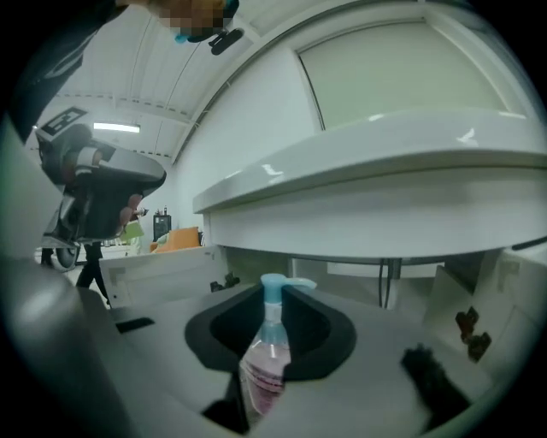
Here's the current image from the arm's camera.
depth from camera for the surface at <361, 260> About 46.0 cm.
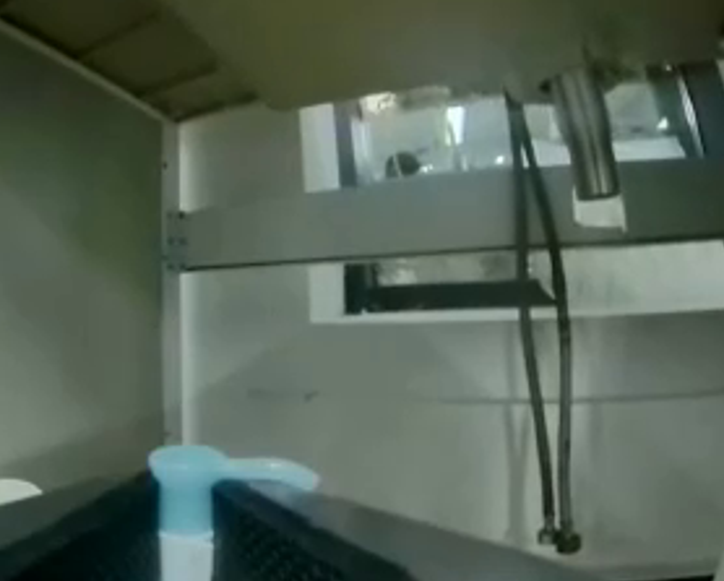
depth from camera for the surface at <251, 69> About 28.3 cm.
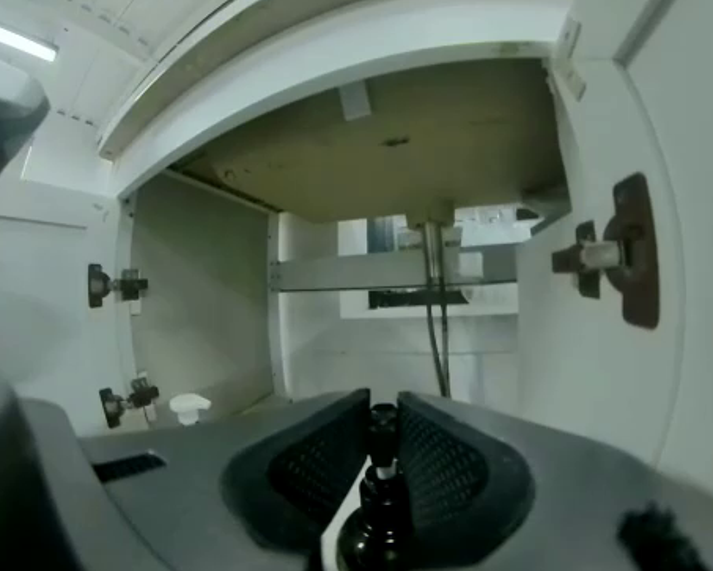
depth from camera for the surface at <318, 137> About 20.7 cm.
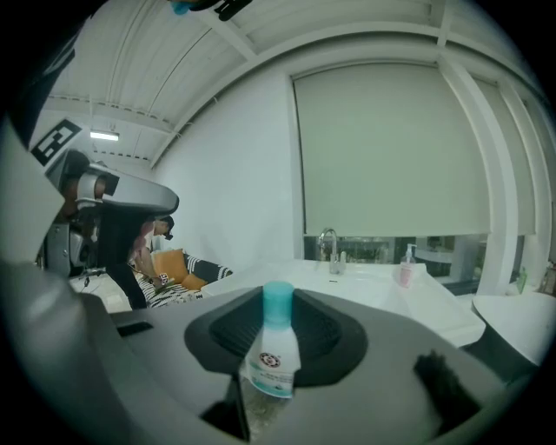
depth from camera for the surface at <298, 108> About 91.2 cm.
